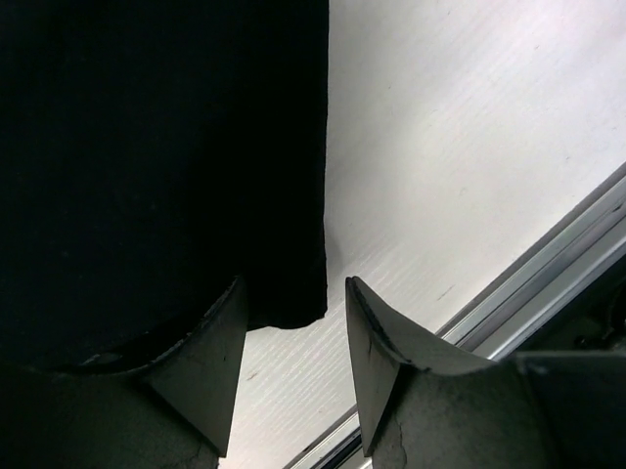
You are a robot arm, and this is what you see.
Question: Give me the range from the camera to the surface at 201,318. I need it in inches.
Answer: Approximately 3.9in

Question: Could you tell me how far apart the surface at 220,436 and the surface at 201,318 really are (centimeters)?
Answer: Approximately 3.4cm

